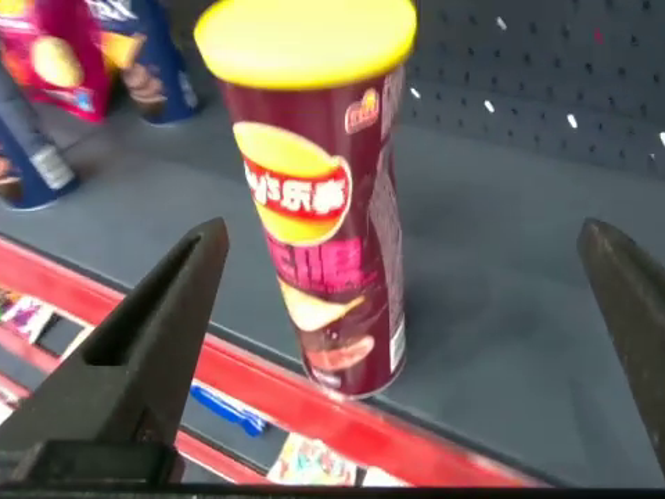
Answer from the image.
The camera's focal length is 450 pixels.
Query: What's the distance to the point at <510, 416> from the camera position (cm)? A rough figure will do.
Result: I'd estimate 25 cm.
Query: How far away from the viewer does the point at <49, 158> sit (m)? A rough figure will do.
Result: Somewhere near 0.40 m.
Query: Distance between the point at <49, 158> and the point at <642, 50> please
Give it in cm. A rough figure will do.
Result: 48 cm
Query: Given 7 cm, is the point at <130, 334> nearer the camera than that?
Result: No.
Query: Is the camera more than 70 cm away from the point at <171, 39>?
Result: No.
